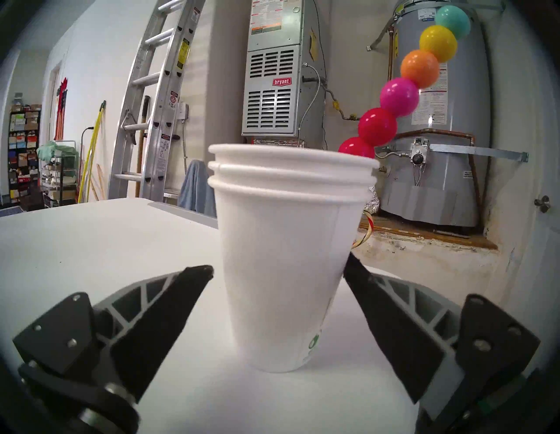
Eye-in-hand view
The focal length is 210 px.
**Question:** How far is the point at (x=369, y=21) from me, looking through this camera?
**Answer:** 59.2 inches

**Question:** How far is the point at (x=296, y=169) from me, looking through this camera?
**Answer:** 3.1 inches

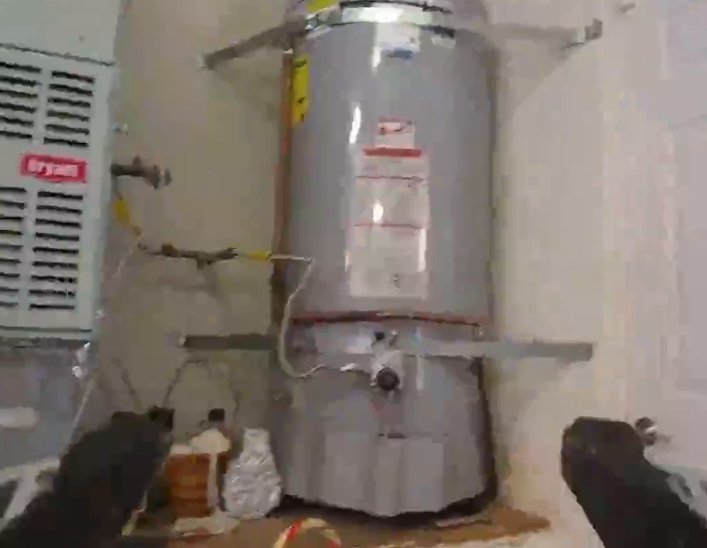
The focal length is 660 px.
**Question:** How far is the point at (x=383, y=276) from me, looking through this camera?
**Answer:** 64.3 inches

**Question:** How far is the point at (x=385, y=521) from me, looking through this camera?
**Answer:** 62.3 inches

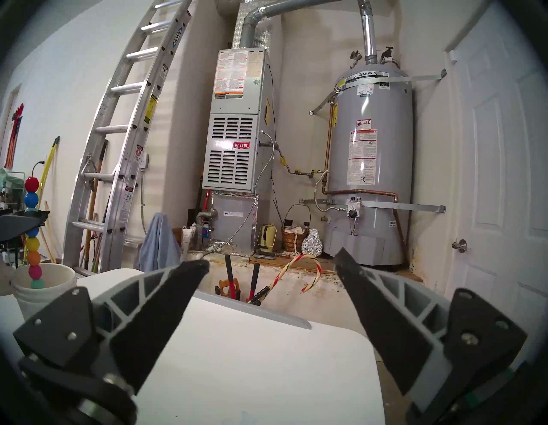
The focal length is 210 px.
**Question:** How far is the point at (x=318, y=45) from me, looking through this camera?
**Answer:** 79.5 inches

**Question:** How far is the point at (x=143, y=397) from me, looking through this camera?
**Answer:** 7.2 inches

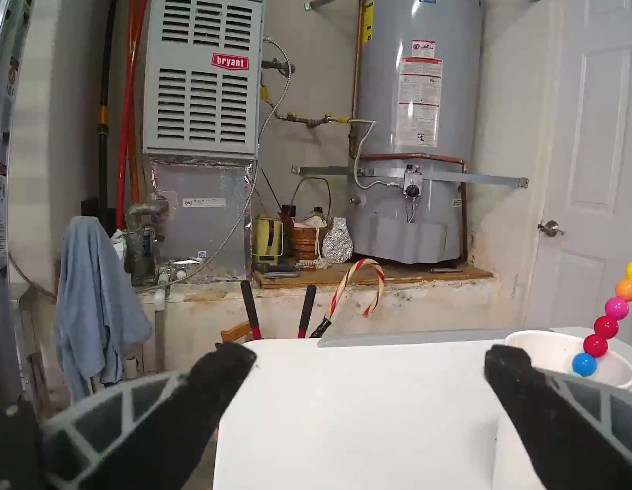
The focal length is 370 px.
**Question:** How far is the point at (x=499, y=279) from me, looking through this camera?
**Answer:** 65.7 inches

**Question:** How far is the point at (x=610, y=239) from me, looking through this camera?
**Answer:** 46.0 inches

